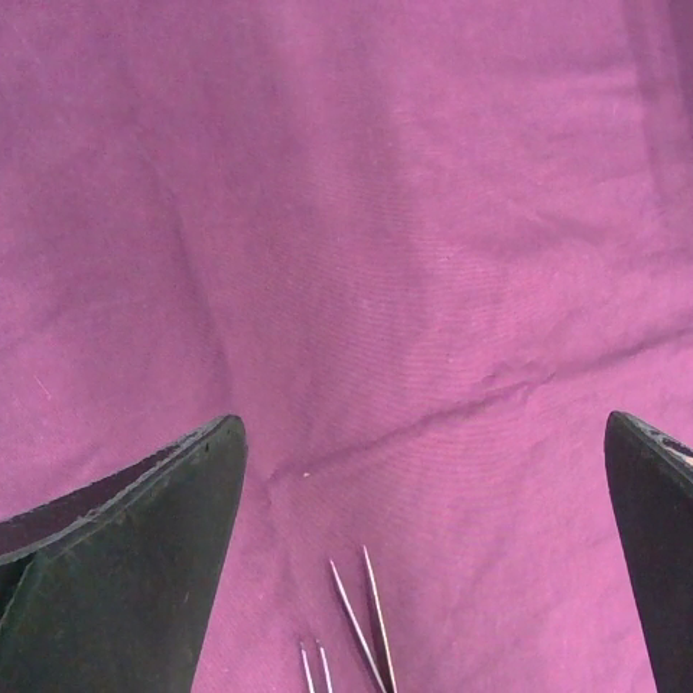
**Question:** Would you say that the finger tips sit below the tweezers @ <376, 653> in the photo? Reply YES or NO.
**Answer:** NO.

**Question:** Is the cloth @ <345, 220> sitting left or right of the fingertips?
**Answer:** Left.

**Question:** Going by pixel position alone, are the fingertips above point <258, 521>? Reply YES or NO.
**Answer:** YES.

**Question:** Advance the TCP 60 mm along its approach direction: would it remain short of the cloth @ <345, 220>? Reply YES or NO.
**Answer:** YES.

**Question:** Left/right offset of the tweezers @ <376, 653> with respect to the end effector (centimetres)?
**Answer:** Left by 2.6 cm.

